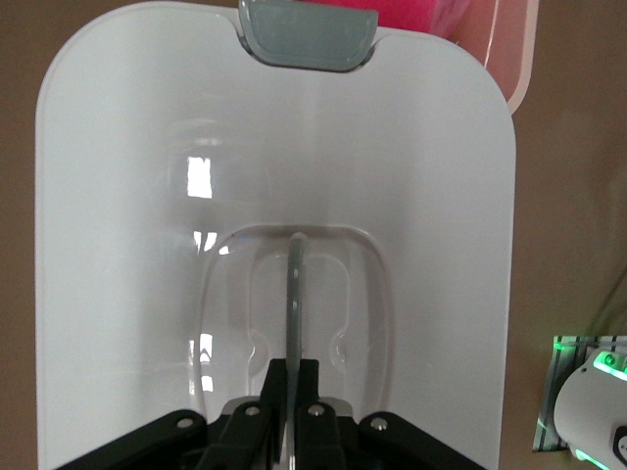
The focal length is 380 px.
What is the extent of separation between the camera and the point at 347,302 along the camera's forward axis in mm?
198

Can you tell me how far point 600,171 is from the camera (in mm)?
549

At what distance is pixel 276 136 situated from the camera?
178 mm

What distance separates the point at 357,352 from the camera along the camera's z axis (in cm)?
20.0

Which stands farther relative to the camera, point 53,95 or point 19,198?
point 19,198

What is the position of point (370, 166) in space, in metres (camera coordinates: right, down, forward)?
(0.027, -0.035, 0.186)

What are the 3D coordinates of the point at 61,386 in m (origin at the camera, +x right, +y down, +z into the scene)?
(-0.113, 0.065, 0.166)

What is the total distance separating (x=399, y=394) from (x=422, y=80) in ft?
0.52

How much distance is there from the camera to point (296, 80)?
0.17 metres

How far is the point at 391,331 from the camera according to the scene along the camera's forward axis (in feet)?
0.65

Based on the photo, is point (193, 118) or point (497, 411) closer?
point (193, 118)

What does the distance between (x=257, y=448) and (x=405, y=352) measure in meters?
0.12

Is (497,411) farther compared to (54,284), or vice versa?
(497,411)

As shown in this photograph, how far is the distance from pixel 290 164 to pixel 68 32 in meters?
0.32

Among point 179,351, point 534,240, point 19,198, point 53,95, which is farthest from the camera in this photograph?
point 534,240

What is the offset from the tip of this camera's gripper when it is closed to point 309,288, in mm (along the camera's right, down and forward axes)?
(7, -37, 28)

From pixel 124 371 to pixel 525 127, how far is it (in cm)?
53.5

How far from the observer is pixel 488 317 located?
195 millimetres

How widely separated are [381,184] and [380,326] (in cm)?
7.3

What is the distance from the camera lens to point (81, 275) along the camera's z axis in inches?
6.60

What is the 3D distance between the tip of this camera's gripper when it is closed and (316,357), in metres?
0.03

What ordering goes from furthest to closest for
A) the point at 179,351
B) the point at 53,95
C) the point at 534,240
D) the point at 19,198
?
the point at 534,240, the point at 19,198, the point at 179,351, the point at 53,95

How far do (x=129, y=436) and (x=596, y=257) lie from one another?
66.8 centimetres

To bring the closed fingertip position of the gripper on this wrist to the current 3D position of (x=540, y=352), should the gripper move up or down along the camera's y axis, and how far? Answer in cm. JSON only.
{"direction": "down", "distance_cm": 11.0}

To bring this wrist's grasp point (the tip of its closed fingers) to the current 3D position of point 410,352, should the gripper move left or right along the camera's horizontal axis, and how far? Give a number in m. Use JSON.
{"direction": "right", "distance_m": 0.060}

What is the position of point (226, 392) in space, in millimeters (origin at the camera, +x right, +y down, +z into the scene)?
(-45, 76, 188)

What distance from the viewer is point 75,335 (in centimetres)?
16.8
